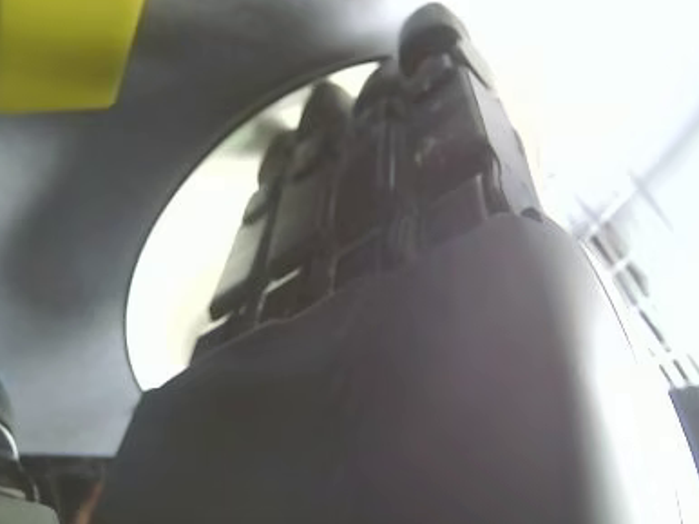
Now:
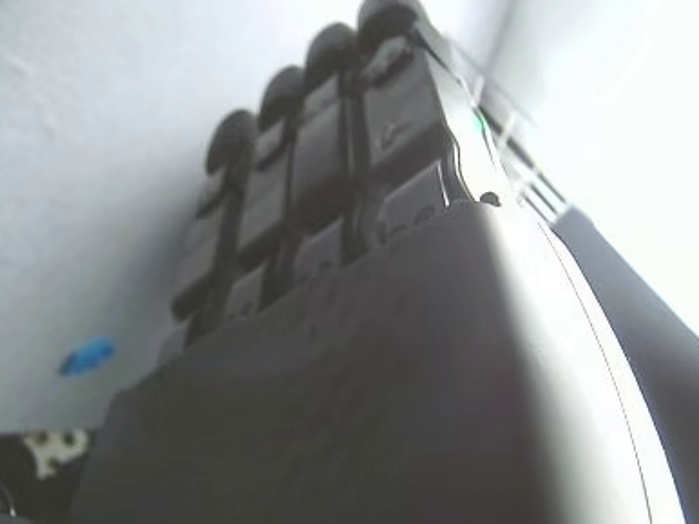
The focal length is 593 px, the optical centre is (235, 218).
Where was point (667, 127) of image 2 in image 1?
out of view
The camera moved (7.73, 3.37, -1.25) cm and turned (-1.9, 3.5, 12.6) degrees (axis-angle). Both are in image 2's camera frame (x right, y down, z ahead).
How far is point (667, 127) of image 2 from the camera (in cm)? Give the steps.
In image 1: out of view, so can't triangulate
Depth by eye ≈ 46.2 cm
